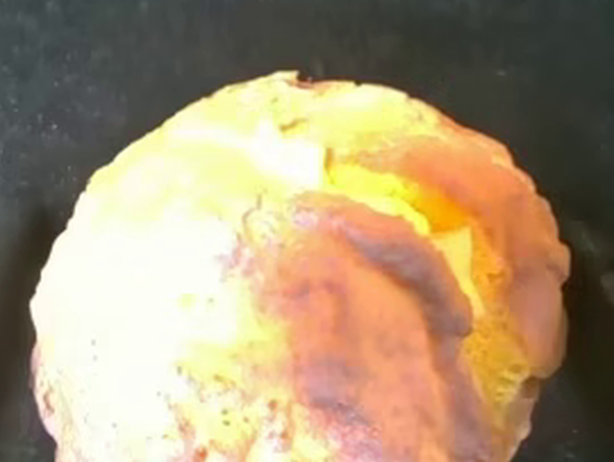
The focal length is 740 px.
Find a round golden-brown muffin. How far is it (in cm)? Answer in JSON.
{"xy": [299, 315], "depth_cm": 7.5}
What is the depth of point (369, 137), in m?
0.091
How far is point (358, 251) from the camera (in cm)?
7.9
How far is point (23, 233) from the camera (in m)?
0.124
